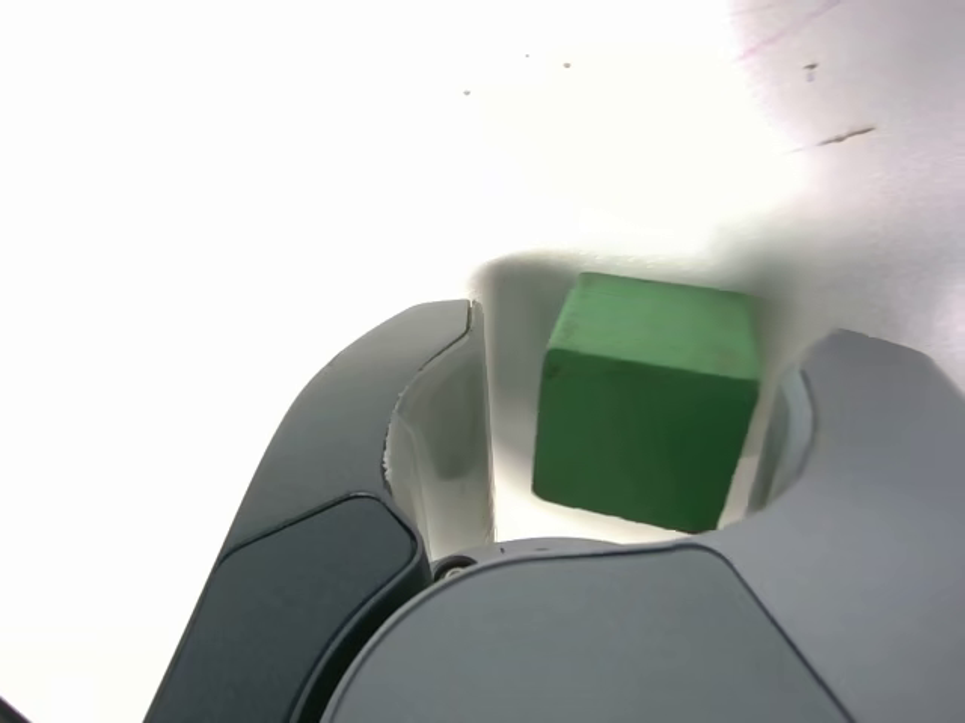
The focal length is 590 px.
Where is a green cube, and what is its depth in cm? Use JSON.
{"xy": [649, 398], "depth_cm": 10.8}
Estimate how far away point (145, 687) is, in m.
0.358
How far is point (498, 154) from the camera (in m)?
0.134
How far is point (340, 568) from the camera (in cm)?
6.6
